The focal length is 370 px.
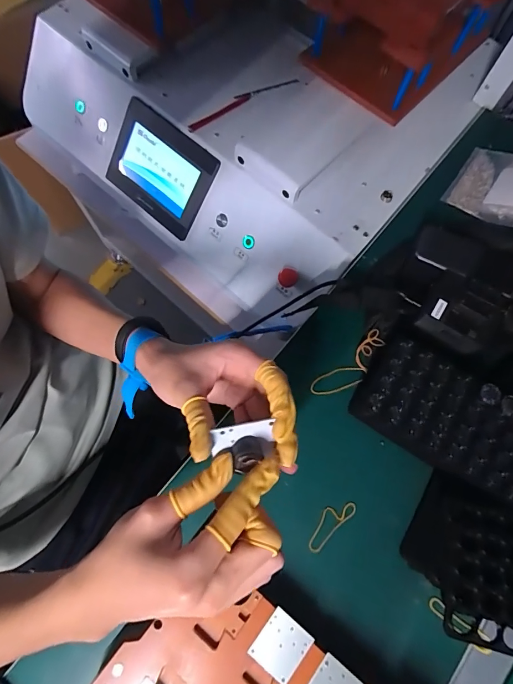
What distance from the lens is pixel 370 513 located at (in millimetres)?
420

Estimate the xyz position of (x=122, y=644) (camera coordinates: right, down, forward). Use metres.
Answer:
(-0.126, 0.285, 0.344)

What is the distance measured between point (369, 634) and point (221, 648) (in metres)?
0.15

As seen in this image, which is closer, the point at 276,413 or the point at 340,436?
the point at 276,413

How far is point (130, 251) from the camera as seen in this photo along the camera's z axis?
1.12m

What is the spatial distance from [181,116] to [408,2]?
0.34m

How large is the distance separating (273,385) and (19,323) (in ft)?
1.06

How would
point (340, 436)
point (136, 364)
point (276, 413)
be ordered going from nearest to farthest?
point (276, 413) < point (136, 364) < point (340, 436)

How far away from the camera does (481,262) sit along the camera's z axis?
18.52 inches

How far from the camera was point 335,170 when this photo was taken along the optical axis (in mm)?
580

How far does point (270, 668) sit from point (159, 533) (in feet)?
0.75

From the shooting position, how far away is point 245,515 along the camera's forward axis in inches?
8.79

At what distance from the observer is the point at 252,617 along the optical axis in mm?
354

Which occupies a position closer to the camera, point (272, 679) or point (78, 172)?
point (272, 679)

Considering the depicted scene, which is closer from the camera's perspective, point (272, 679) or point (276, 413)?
point (276, 413)

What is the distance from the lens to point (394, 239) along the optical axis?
51.5 cm

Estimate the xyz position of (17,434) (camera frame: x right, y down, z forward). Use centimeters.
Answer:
(-25.6, 9.9, 39.2)

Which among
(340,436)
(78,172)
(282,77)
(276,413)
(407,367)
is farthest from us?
(78,172)

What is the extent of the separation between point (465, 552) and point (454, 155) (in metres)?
0.54

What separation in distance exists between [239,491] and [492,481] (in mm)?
311

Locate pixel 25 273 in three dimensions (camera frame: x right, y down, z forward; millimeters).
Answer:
(-230, -68, 364)

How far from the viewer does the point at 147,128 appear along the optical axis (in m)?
0.60

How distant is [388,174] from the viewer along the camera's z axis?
57.0 cm
